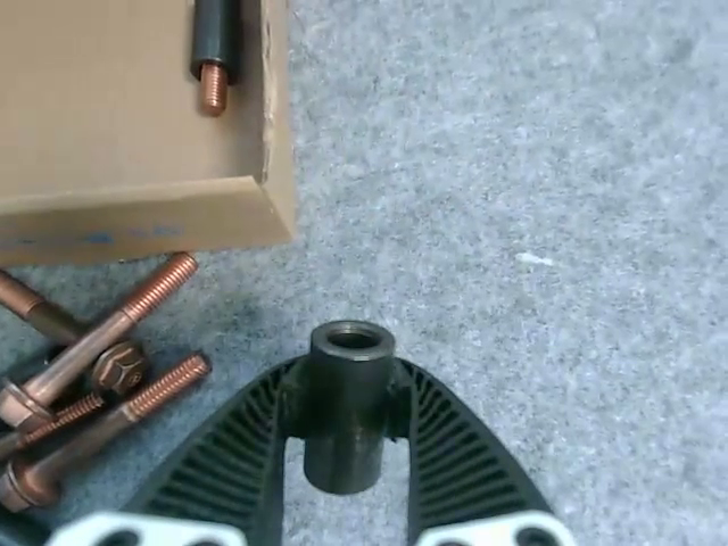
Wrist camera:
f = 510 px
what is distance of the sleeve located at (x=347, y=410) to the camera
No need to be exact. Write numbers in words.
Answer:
One hundred twelve millimetres
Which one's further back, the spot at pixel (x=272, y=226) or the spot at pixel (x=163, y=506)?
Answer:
The spot at pixel (x=272, y=226)
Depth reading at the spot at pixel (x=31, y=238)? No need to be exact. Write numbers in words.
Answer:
One hundred sixty-three millimetres
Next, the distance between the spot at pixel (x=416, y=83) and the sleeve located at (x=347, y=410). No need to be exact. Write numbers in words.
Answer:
One hundred forty-three millimetres
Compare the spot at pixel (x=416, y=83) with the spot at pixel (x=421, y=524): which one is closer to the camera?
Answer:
The spot at pixel (x=421, y=524)
